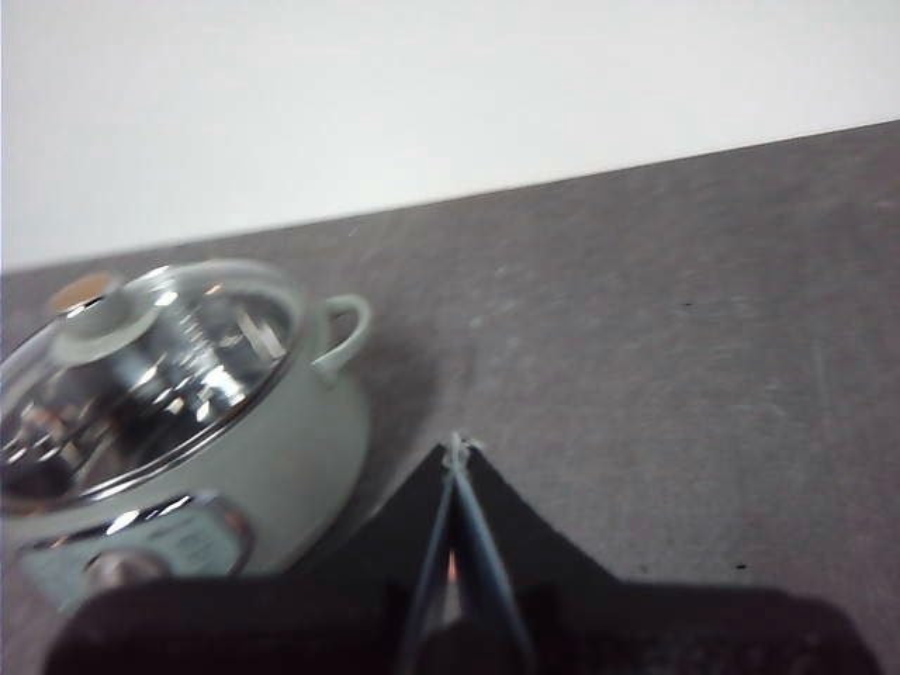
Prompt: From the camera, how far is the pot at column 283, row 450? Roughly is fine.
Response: 37 cm

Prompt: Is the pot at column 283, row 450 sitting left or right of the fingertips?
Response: left

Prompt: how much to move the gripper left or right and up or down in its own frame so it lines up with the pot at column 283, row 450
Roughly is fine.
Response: 10 cm left, 13 cm down

